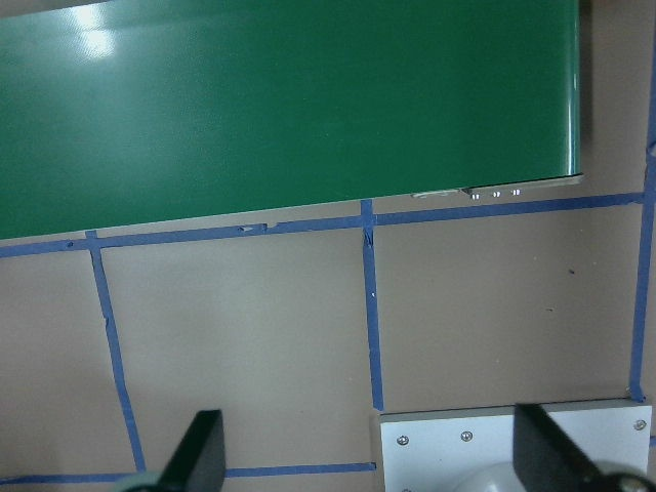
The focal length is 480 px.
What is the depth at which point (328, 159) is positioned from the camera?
330 millimetres

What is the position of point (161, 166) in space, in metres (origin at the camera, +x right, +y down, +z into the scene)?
(-0.119, -0.056, 0.336)

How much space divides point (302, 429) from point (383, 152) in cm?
28.9

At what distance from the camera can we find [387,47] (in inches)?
12.34

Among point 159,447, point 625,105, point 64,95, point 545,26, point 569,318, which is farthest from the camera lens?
point 159,447

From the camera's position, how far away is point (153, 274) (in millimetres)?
432

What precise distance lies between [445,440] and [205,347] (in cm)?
24.3

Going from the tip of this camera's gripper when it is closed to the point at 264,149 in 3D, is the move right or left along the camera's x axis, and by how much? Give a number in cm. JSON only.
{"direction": "left", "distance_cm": 5.7}

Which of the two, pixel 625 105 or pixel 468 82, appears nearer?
pixel 468 82

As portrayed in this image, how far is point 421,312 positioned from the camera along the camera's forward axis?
432mm

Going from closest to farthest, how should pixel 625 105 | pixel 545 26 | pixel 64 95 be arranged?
pixel 545 26
pixel 64 95
pixel 625 105

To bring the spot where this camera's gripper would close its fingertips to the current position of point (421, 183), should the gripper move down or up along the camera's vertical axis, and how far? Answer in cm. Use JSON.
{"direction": "up", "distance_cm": 10.1}

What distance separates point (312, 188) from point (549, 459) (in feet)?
0.80

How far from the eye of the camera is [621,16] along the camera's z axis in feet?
1.20

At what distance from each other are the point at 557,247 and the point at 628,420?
7.21 inches

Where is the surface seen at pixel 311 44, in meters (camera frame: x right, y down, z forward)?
(-0.013, -0.133, 0.315)

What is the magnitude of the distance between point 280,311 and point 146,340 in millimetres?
132

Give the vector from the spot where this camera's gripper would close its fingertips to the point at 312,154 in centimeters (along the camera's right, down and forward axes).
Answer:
(-2.4, -12.1, 17.0)

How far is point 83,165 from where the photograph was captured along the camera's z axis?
0.34 metres

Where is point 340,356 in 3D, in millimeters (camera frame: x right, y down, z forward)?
(10, 103, 446)

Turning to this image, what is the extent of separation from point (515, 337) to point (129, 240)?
35.9 cm

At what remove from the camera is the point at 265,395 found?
459 mm

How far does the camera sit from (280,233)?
16.47 inches

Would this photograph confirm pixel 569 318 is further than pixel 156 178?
Yes

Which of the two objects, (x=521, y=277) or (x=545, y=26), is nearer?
(x=545, y=26)

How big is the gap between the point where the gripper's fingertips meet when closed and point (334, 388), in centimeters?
30.5

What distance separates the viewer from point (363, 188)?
33.4cm
